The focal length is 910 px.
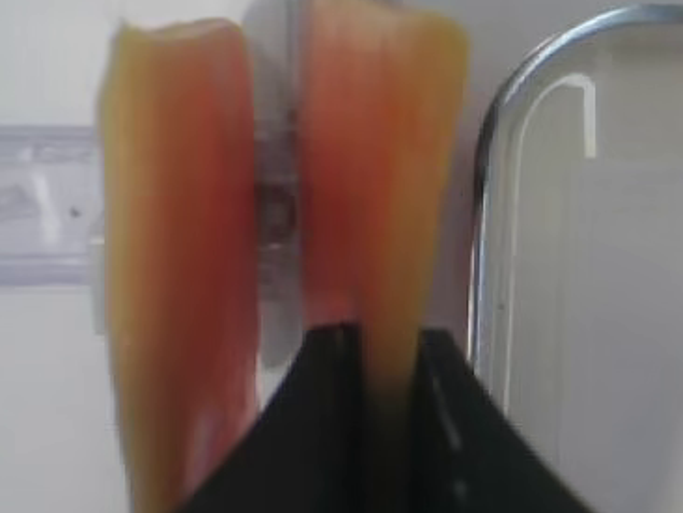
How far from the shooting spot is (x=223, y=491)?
8.2 cm

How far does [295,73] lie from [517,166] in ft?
0.167

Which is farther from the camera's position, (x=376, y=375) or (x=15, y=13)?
(x=15, y=13)

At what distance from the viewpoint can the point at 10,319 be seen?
0.208 m

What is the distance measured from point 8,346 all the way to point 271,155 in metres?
0.075

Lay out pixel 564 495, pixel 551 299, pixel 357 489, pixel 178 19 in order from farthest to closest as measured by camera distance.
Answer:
pixel 551 299, pixel 178 19, pixel 357 489, pixel 564 495

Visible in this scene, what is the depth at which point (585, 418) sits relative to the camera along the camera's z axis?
0.703 ft

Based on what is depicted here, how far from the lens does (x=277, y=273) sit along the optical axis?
197 mm

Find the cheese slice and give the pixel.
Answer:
(377,178)

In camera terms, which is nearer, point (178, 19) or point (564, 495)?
point (564, 495)

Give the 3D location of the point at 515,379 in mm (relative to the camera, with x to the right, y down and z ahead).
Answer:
(40, 28, 211)

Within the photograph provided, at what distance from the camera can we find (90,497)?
0.730 ft

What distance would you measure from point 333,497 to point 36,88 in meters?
0.133

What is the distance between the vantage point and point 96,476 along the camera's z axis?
221mm

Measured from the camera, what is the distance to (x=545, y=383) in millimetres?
211

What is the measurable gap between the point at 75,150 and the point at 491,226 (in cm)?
9.0

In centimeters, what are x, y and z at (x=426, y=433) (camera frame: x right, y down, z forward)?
(0.9, 1.8, 9.5)

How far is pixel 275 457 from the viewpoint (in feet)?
0.287
